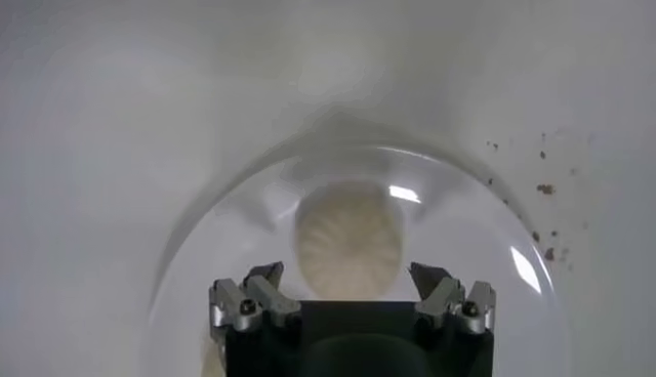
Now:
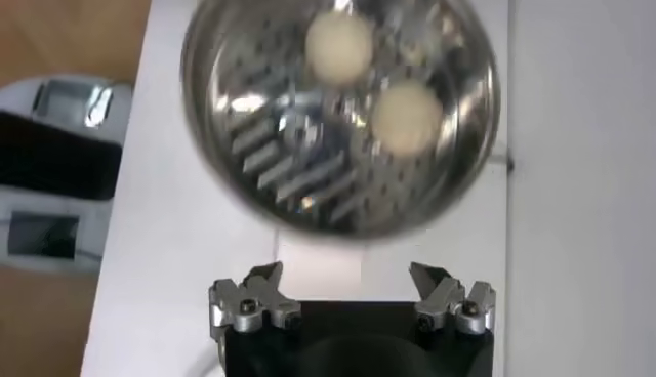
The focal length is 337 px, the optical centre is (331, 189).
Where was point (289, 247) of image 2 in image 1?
[310, 12]
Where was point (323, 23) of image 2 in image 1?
out of view
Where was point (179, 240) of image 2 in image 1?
[117, 25]
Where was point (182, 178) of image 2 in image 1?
out of view
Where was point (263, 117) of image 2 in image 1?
out of view
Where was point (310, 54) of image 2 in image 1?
out of view
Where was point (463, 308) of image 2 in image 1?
on the gripper
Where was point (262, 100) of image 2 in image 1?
out of view
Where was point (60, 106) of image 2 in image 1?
out of view
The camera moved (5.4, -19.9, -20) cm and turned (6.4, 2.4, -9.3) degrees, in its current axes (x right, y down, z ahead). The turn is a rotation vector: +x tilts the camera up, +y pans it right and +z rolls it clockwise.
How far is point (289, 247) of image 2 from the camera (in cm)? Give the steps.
Match in image 1: (310, 12)
Lens distortion: small
With the camera's turn undone = (310, 12) rotated by (-6.4, -2.4, 9.3) degrees = (322, 55)
Parallax in y = 55 - 247 = -192 px
Pixels from centre = 55 - 189 = -134 px
Depth = (focal length * move down - pixels from centre * move ahead) / parallax = (337 * (-19.9) - (-134) * (-20)) / (-192) = (-6706.3 - 2680) / (-192) = -9386.3 / (-192) = 48.9 cm
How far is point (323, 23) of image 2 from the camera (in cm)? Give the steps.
Match in image 1: out of view, so can't triangulate
Depth ~ 35.0 cm
